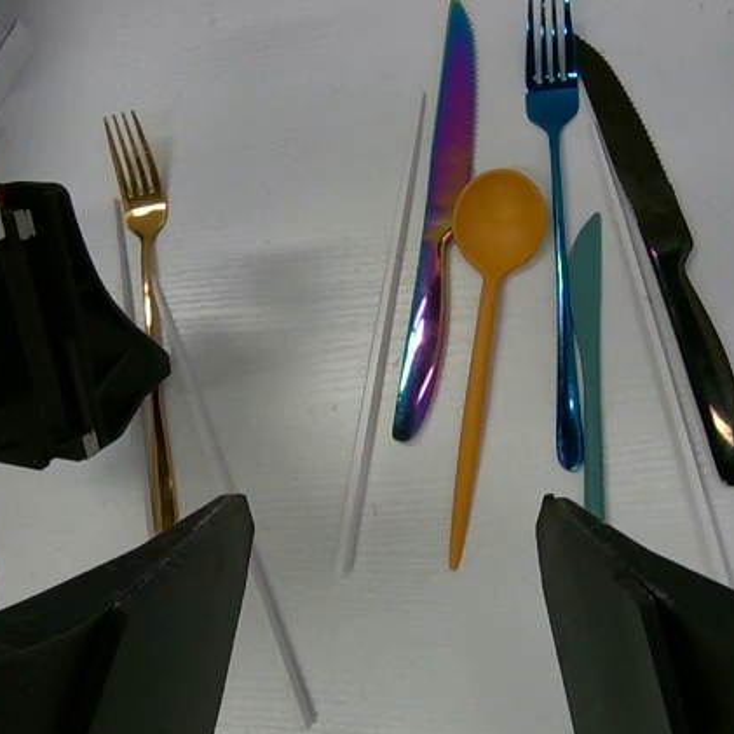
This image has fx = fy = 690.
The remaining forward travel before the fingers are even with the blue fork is 24.4 centimetres.
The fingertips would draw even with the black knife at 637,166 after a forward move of 19.8 centimetres.
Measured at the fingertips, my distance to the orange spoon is 19.6 centimetres.
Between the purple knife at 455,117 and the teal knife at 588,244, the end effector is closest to the teal knife.
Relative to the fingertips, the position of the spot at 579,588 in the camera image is lower.
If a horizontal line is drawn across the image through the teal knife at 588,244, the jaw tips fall below it.
